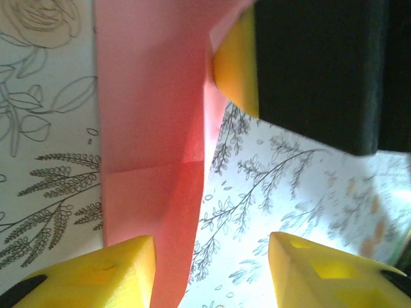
Estimate the distance that separates the surface at x=290, y=29 and the paper at pixel x=148, y=96.
[A] 2.6 in
[B] 7.7 in
[C] 3.8 in
[D] 5.4 in
A
The paper at pixel x=148, y=96 or the surface at x=354, y=87, farther from camera?
[A] the surface at x=354, y=87
[B] the paper at pixel x=148, y=96
B
What distance separates the surface at x=92, y=136 from the camera?
[A] 6.9 in
[B] 4.0 in
B
